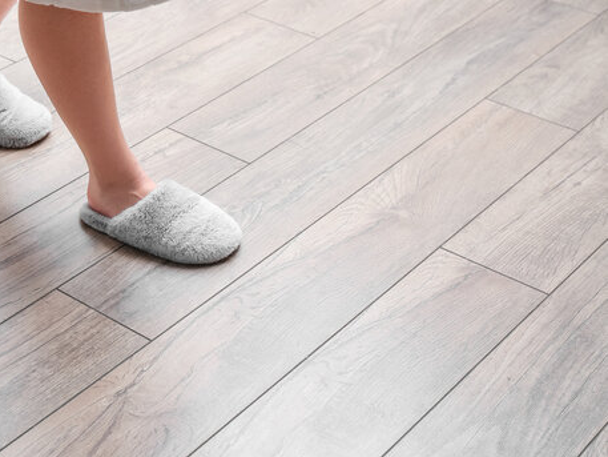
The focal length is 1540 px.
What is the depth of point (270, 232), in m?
2.345
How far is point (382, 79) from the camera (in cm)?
270.6
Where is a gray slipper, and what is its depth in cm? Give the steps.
Location: (172, 225)
Edge pixels: (80, 212), (241, 235)
Apparent span = √((241 - 80)² + (235 - 212)²) = 163 px
Physical span ≈ 24.5 cm
Depth = focal length · physical span / apparent span = 1540 · 24.5 / 163 = 231.5 cm
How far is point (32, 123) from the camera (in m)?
2.548
